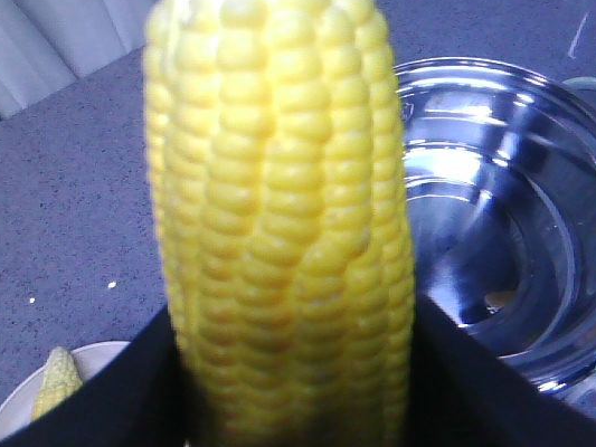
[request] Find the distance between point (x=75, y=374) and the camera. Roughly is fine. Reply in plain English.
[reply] 430 millimeters or so.
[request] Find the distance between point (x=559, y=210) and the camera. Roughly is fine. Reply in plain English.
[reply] 402 millimeters or so.
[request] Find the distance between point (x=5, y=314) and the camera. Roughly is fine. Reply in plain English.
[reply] 499 millimeters or so.
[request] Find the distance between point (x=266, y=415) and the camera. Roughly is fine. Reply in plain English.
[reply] 74 millimeters or so.
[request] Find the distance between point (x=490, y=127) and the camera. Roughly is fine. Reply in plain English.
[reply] 424 millimeters or so.
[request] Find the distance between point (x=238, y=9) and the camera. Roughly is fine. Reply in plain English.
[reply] 73 millimeters or so.
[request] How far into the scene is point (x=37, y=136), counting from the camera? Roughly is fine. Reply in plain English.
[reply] 586 millimeters from the camera.
